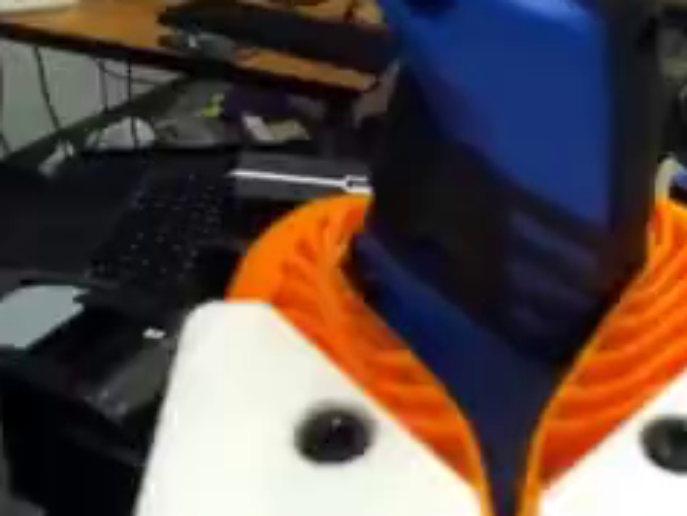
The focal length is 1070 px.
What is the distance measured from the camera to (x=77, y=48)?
5.469 ft

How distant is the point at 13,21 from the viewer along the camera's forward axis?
1704mm

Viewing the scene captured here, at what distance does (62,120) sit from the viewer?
3.196m

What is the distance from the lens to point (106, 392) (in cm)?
39.0

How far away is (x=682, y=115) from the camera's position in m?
2.636

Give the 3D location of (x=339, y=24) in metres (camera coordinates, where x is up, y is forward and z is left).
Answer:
(0.359, 1.623, 0.006)

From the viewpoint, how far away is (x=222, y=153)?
105.9 cm

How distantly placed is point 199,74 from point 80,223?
0.696m

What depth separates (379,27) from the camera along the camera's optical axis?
1586 millimetres

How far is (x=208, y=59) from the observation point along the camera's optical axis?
1574mm

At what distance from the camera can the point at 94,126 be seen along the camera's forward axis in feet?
10.555

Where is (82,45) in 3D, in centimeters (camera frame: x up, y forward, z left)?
(32.8, 165.7, 39.5)

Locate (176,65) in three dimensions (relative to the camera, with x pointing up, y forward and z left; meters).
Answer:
(0.289, 1.610, 0.248)
